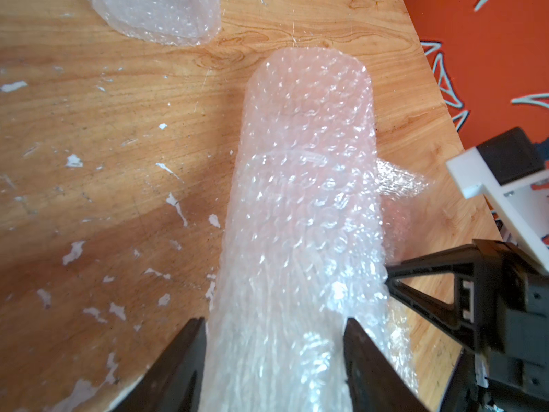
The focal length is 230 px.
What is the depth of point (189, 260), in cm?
14.0
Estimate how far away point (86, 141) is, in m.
0.126
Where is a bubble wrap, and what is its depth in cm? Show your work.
Pixel: (166, 22)
Endpoints: (107, 22), (220, 22)
Size in pixels = 220 - 107 = 113 px
True size ≈ 8.0 cm
Depth = focal length · true size / size in pixels = 230 · 8.0 / 113 = 16.3 cm
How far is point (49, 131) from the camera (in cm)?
11.8
